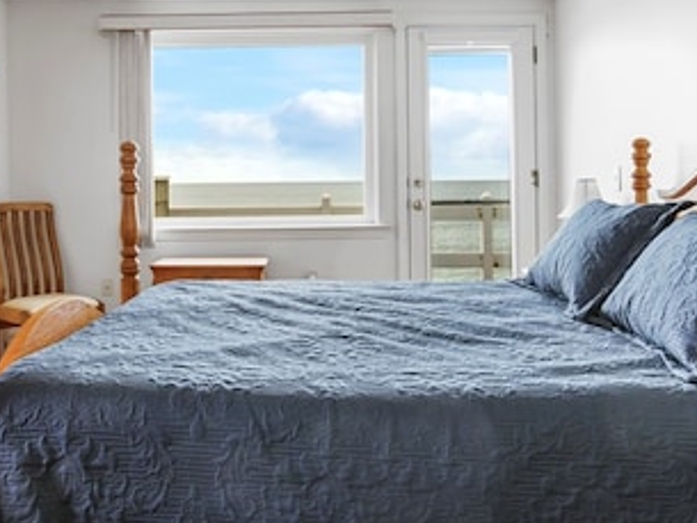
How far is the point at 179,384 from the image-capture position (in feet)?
5.11

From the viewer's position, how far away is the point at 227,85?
4.91m

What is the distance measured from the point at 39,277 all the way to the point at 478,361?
362 centimetres

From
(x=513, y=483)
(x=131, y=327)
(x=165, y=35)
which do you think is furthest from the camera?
(x=165, y=35)

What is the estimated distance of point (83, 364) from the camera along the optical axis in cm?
169

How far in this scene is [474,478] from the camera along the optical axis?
4.80ft

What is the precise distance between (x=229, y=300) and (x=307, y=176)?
2473mm

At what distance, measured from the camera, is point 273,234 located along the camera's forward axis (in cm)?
487

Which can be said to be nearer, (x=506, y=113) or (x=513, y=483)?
(x=513, y=483)

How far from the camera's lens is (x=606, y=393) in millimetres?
1530

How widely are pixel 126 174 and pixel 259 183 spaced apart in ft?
5.43

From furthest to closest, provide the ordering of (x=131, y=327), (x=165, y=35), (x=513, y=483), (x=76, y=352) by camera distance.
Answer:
(x=165, y=35) → (x=131, y=327) → (x=76, y=352) → (x=513, y=483)

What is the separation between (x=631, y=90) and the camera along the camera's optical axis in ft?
11.8

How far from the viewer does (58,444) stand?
1494mm

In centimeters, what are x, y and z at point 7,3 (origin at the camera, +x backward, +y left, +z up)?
(-464, 217, 165)

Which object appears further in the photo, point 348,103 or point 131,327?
point 348,103

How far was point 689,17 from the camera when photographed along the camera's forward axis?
3.00 metres

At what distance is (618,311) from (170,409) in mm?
1204

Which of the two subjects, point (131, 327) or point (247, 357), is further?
point (131, 327)

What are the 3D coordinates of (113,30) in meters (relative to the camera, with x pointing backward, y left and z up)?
(-4.64, 1.49, 1.46)

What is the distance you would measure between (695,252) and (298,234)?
129 inches

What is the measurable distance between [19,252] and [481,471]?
12.6ft

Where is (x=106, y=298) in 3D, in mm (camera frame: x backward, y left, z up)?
(-4831, 1542, -222)
